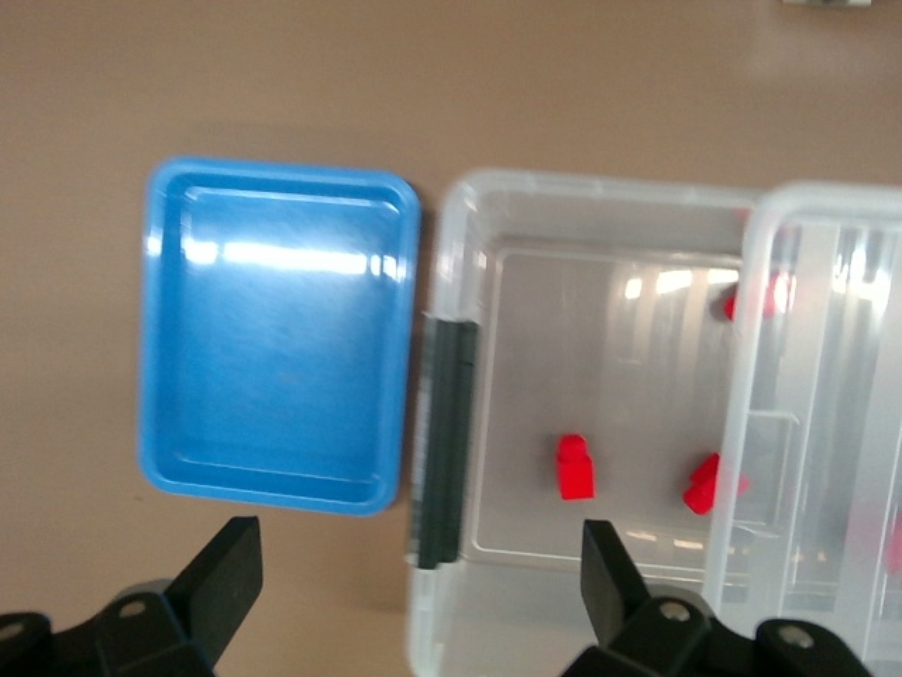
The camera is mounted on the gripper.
Q: Would you say the red block at (574, 461) is less than 26 centimeters from the gripper's fingertips? Return a boolean.
A: False
